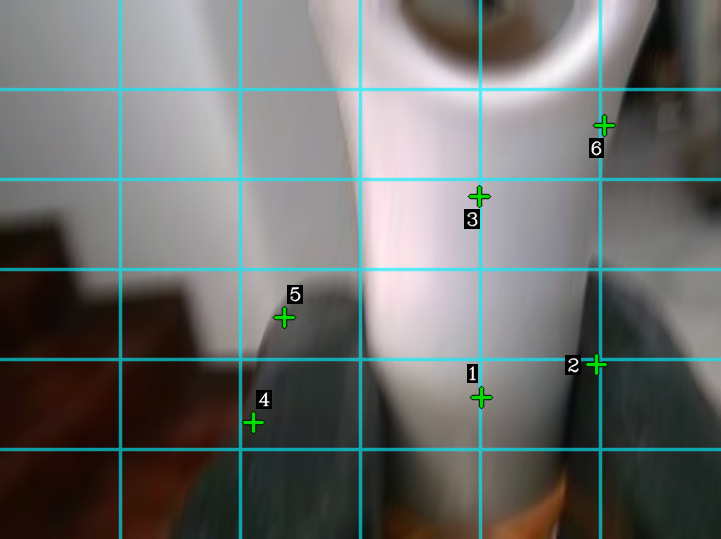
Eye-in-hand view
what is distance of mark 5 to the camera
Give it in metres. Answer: 0.097
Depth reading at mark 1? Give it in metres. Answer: 0.072
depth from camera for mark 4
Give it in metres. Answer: 0.072
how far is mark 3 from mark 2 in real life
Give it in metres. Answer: 0.021
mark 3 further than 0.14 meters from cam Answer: no
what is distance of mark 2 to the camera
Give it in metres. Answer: 0.072
